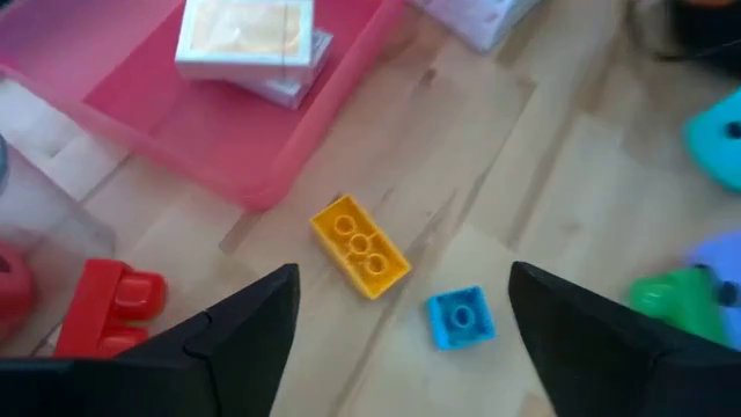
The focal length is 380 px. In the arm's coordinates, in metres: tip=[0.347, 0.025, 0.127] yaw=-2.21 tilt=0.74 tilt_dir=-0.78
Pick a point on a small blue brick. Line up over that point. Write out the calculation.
Small blue brick: pixel (461, 323)
Spot straight below the gripper: (361, 324)
Gap right in the image ≈ 0.060 m
Gap up in the image ≈ 0.000 m
Image right, in the arm's axes = (cos(yaw), sin(yaw)) = (cos(-2.21), sin(-2.21)) = (-0.597, -0.803)
Image up, in the arm's axes = (-sin(yaw), cos(yaw)) = (0.803, -0.597)
Move = gap right · image right + gap up · image up = 0.060 · (-0.597, -0.803) + 0.000 · (0.803, -0.597) = (-0.036, -0.048) m
New position = tip + move = (0.347, 0.025) + (-0.036, -0.048) = (0.311, -0.023) m
Distance to move = √((-0.036)² + (-0.048)²) = 0.060 m
Already lined up (within 0.02 m)? 0.060 ≥ 0.02, so no
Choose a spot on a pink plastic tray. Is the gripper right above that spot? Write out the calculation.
Pink plastic tray: pixel (86, 48)
Spot straight below the gripper: (361, 324)
Gap right in the image ≈ -0.202 m
Gap up in the image ≈ 0.185 m
Image right, in the arm's axes = (cos(yaw), sin(yaw)) = (cos(-2.21), sin(-2.21)) = (-0.597, -0.803)
Image up, in the arm's axes = (-sin(yaw), cos(yaw)) = (0.803, -0.597)
Move = gap right · image right + gap up · image up = -0.202 · (-0.597, -0.803) + 0.185 · (0.803, -0.597) = (0.269, 0.052) m
New position = tip + move = (0.347, 0.025) + (0.269, 0.052) = (0.616, 0.077) m
Distance to move = √(0.269² + 0.052²) = 0.274 m
Lined up (within 0.02 m)? 0.274 ≥ 0.02, so no
